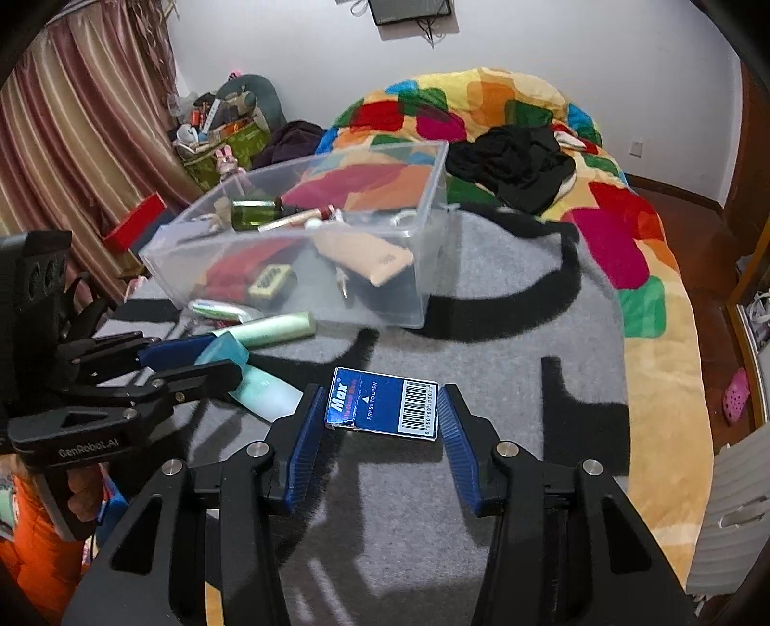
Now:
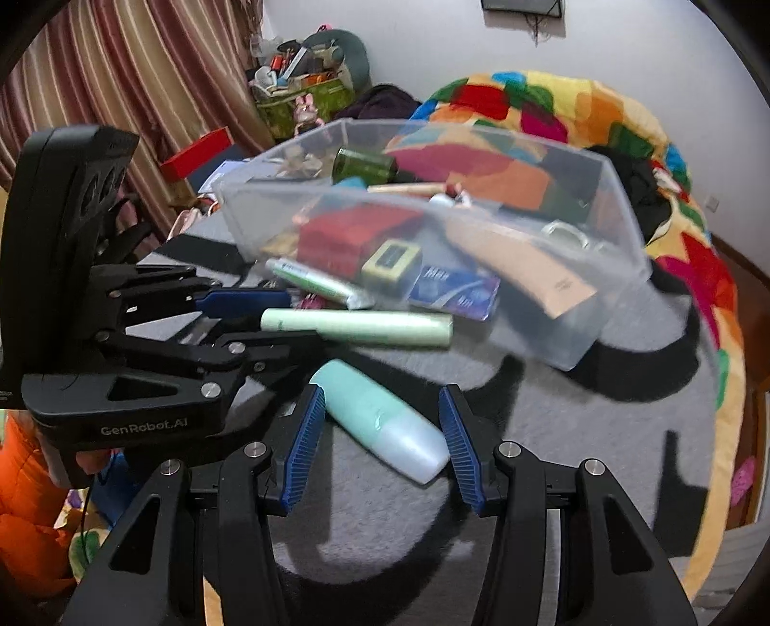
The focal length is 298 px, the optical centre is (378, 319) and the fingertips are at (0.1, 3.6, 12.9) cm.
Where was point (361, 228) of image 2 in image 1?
[249, 262]
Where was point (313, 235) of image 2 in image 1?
[216, 277]
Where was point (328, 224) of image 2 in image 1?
[226, 266]
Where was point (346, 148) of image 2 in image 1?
[241, 199]
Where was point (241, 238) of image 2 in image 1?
[171, 292]
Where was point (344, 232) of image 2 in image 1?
[238, 268]
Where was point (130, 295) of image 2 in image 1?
[87, 360]
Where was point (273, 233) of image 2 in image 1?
[192, 282]
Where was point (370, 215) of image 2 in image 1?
[256, 250]
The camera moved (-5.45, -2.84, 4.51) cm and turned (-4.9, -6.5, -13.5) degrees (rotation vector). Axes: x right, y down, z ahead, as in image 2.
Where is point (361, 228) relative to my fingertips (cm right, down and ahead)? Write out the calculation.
Same point in image 1: (249, 262)
Lens distortion: too large to triangulate
Estimated depth ≈ 13.8 cm
Right of the camera ≈ -0.8 cm
Down from the camera ≈ -4.4 cm
From the fingertips = (right, down, depth) - fingertips = (-0.8, -4.4, 13.8) - (0.1, 3.6, 12.9) = (-0.9, -8.0, 0.9) cm
Would the fingertips close on that exact spot? no
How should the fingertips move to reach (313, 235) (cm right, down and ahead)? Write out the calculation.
Same point in image 1: (216, 277)
Lens distortion: too large to triangulate
Estimated depth ≈ 16.2 cm
Right of the camera ≈ -3.7 cm
Down from the camera ≈ -4.8 cm
From the fingertips = (right, down, depth) - fingertips = (-3.7, -4.8, 16.2) - (0.1, 3.6, 12.9) = (-3.8, -8.4, 3.3) cm
Would the fingertips close on that exact spot? no
